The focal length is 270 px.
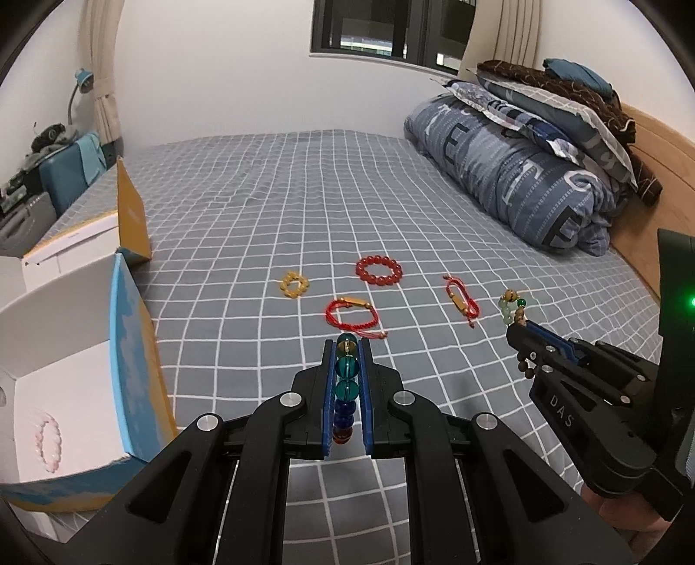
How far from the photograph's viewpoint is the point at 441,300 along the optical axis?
14.87 inches

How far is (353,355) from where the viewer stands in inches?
4.24

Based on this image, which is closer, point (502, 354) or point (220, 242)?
point (502, 354)

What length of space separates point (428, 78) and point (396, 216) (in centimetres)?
88.2

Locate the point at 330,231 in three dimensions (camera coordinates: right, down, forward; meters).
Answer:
(-0.029, -0.105, 0.517)

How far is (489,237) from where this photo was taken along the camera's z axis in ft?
1.86

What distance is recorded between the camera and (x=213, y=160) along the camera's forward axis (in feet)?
2.69

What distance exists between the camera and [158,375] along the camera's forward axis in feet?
0.75

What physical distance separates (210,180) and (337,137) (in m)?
0.55

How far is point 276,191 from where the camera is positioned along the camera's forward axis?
26.03 inches

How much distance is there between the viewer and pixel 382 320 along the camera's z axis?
33.8 centimetres

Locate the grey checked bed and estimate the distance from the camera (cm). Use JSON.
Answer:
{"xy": [304, 209], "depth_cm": 59.6}

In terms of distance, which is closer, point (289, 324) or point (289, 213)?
point (289, 324)

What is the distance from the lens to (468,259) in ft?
1.55

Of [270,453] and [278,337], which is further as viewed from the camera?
[278,337]

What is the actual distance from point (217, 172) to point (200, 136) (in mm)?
418

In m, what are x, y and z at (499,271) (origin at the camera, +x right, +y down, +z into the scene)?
(0.290, -0.025, 0.441)

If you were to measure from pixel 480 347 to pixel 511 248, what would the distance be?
33.6 centimetres
